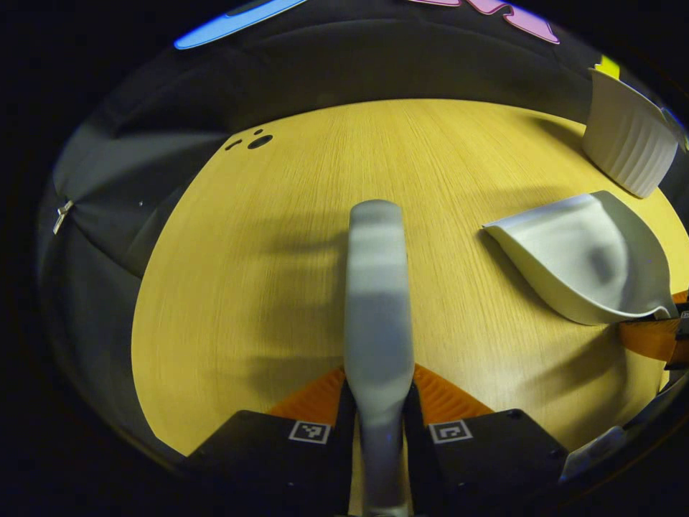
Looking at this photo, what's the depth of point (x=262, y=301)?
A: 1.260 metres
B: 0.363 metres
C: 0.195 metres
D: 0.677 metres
C
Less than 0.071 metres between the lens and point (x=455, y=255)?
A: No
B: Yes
A
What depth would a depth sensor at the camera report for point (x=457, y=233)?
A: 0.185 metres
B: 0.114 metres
A
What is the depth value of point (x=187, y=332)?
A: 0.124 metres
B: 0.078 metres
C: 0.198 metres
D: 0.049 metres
C
